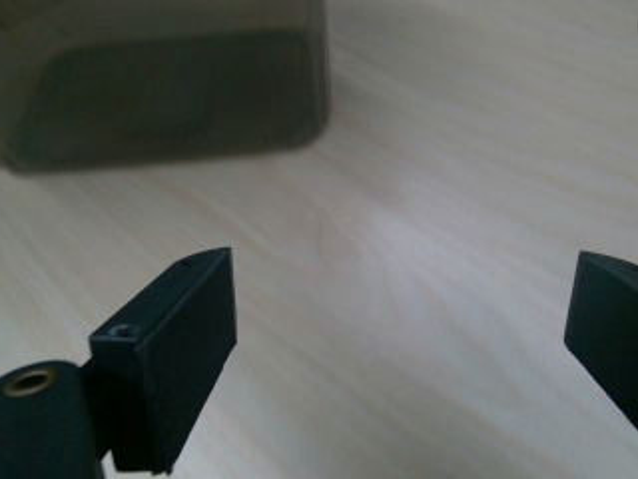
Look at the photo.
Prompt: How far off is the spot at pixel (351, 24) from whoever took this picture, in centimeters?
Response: 30.4 centimeters or so.

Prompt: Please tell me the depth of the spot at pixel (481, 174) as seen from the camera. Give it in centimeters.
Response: Somewhere near 22.2 centimeters.

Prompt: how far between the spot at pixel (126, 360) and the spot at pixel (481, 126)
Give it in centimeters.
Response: About 22.7 centimeters apart.

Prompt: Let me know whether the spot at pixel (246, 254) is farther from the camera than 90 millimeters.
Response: Yep.

